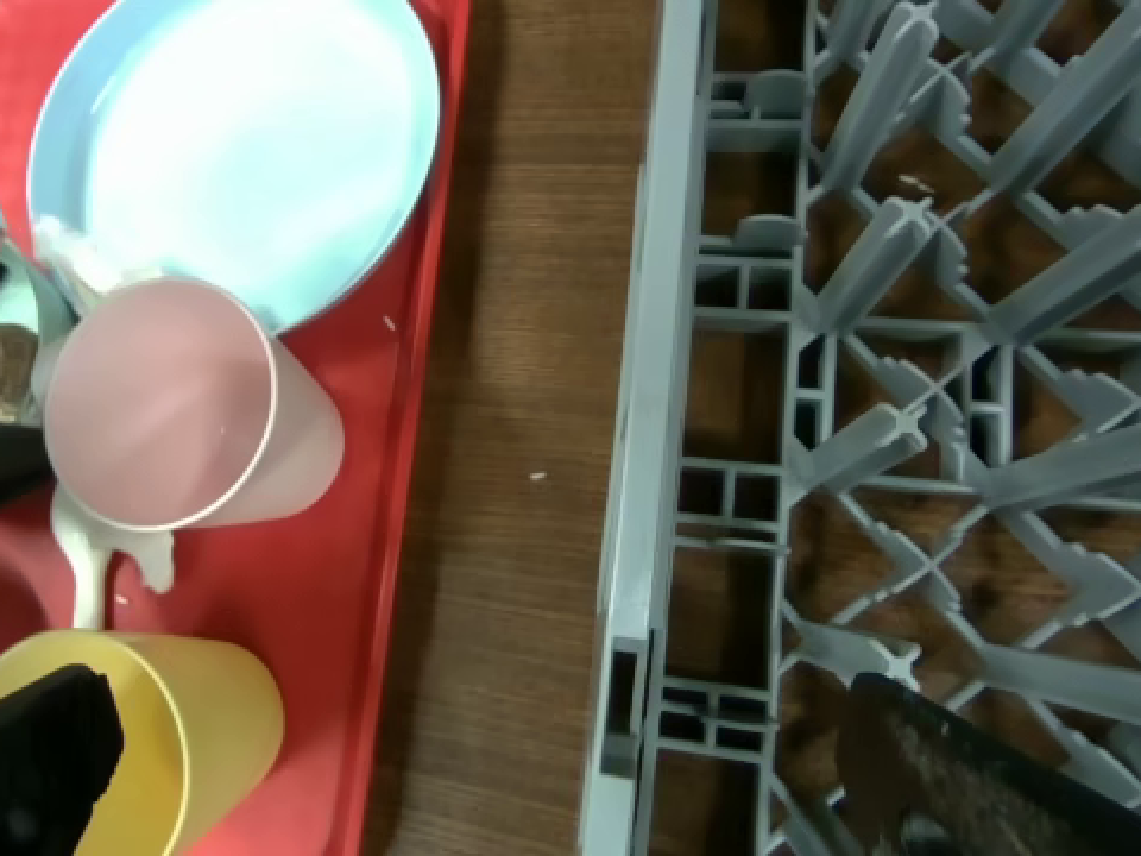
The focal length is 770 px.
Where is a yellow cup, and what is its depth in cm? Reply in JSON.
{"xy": [196, 690], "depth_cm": 22.5}
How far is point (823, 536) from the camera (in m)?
0.255
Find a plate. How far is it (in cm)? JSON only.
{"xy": [236, 129], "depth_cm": 33.6}
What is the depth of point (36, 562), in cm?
31.9
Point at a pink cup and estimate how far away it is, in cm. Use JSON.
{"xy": [196, 436], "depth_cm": 29.1}
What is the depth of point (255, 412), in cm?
30.5
